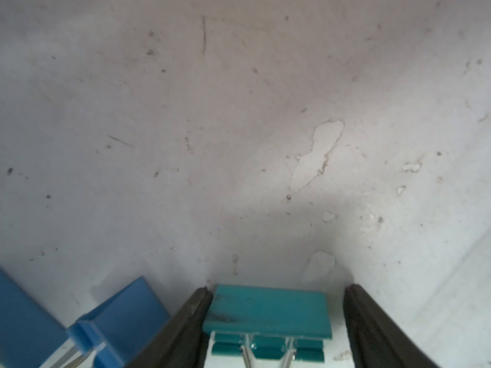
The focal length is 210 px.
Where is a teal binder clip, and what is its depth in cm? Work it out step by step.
Pixel: (266, 323)
Opposite edges: (203, 324), (331, 332)
Size in pixels = √((331 - 203)² + (332 - 324)²) = 128 px
True size ≈ 5.0 cm
Depth = focal length × true size / size in pixels = 210 × 5.0 / 128 = 8.2 cm
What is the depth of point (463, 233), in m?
0.089
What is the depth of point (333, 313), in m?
0.098
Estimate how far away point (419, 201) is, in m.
0.088
